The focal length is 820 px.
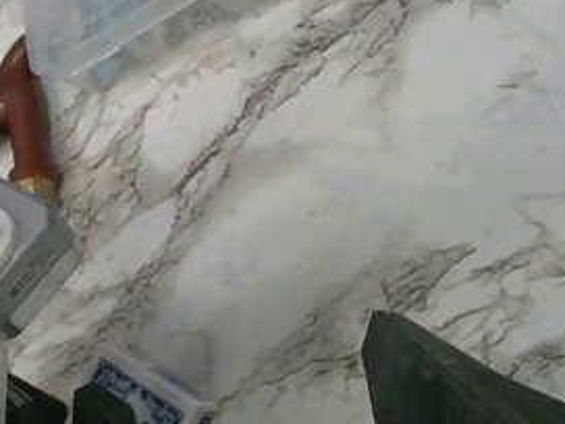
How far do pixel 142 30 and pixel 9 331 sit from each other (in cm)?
18.8

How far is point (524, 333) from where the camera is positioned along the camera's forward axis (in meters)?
0.311

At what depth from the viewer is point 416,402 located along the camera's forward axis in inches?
4.78

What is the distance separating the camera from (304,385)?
0.348m

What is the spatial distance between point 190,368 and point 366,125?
0.445 feet

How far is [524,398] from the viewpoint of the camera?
10.4 cm

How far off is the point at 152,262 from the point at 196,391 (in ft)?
0.222

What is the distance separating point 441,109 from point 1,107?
23.9cm

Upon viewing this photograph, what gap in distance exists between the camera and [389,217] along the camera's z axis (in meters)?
0.345

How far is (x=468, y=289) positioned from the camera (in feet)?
1.062

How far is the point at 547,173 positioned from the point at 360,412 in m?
0.117

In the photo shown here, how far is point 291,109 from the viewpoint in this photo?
37.8cm

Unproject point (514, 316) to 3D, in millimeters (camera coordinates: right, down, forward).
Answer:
(84, 39, 314)

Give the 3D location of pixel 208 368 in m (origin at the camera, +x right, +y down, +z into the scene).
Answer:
(-0.034, 0.072, 0.371)

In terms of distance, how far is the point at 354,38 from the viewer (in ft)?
1.212

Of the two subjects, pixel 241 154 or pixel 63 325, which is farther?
pixel 63 325

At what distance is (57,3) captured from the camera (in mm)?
409

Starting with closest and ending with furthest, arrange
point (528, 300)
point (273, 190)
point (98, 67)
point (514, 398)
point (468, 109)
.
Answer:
point (514, 398)
point (528, 300)
point (468, 109)
point (273, 190)
point (98, 67)

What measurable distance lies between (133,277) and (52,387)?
76 millimetres

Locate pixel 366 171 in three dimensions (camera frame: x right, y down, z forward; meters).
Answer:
(0.035, -0.017, 0.354)

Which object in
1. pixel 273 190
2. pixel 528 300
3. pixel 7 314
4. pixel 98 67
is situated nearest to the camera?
pixel 7 314

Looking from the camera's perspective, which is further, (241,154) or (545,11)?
(241,154)

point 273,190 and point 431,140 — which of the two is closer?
point 431,140
